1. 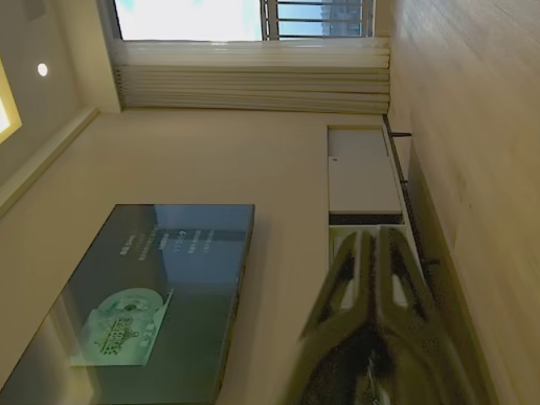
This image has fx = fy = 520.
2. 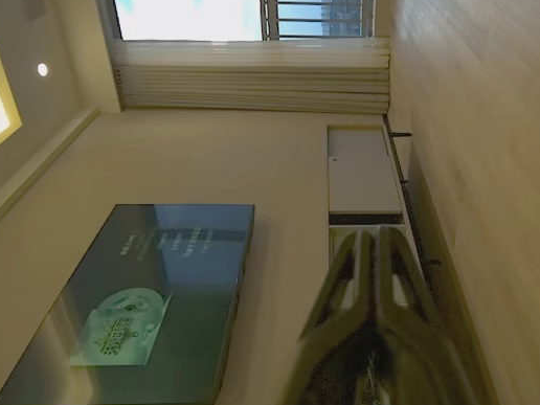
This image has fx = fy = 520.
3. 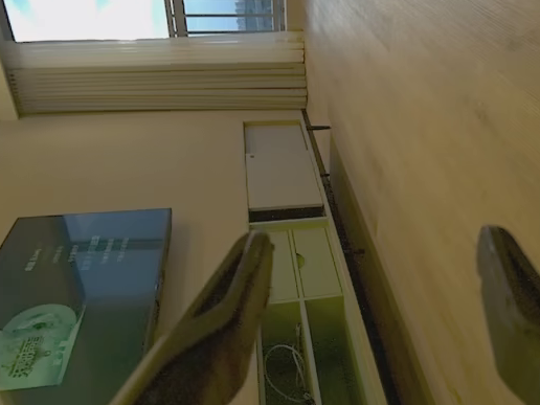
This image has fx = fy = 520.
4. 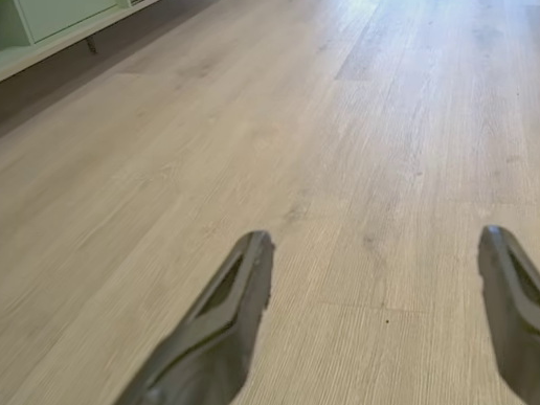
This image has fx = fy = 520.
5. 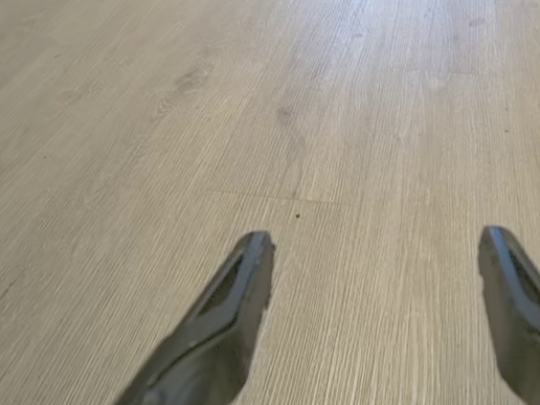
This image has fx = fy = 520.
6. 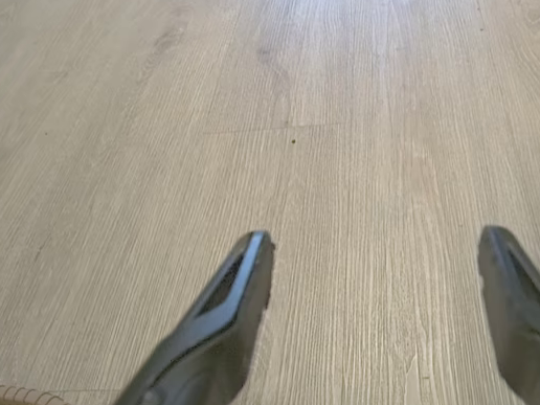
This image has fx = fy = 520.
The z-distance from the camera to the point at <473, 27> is 0.7 meters.
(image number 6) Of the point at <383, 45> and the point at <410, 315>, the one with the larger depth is the point at <383, 45>.
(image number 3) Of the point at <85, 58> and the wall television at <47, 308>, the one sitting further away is the point at <85, 58>.
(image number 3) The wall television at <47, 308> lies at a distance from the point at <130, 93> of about 2.2 meters.
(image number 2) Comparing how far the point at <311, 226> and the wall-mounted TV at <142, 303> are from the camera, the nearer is the wall-mounted TV at <142, 303>.
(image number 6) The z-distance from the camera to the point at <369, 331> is 0.5 meters.
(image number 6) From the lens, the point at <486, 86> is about 0.6 meters away.
